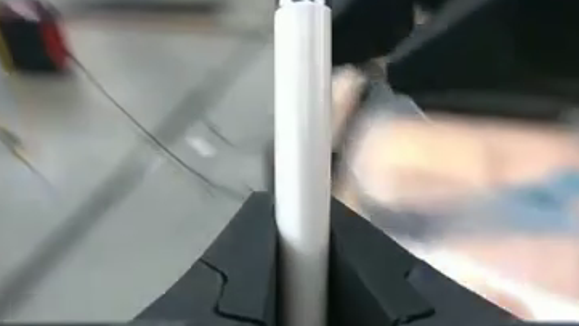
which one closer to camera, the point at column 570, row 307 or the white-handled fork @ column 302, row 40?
The white-handled fork @ column 302, row 40.
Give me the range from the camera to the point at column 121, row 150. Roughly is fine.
216 centimetres.
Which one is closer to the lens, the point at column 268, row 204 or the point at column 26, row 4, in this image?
The point at column 268, row 204.
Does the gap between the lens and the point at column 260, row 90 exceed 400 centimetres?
No.
